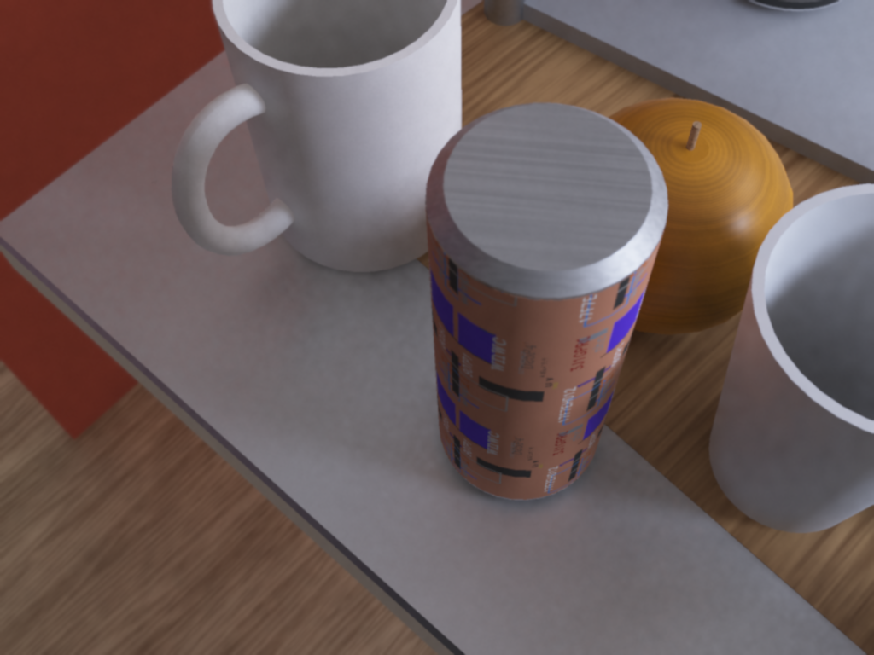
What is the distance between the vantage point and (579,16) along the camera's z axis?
1.339 feet

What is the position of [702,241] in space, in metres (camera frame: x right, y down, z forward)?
(0.078, -0.025, 0.288)

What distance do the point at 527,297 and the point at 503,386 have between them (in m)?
0.045

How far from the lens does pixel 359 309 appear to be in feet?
1.157

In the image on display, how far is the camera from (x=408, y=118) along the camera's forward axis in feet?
0.969

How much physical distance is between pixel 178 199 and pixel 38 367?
2.600ft

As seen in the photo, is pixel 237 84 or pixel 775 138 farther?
pixel 775 138

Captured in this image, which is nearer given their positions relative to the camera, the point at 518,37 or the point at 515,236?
the point at 515,236

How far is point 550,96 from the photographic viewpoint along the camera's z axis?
39.9cm

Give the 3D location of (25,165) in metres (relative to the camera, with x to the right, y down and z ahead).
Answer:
(-0.353, -0.139, 0.837)

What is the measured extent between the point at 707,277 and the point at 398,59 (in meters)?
0.111

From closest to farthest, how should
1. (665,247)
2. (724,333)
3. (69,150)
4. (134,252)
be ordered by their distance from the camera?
(665,247), (724,333), (134,252), (69,150)

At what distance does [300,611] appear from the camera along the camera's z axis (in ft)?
3.391

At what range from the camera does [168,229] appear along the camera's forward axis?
1.220 feet

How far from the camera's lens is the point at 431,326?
34.8cm

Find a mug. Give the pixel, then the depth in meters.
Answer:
(330, 125), 0.289 meters

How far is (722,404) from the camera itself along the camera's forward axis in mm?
290

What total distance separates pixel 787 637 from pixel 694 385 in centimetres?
8.5
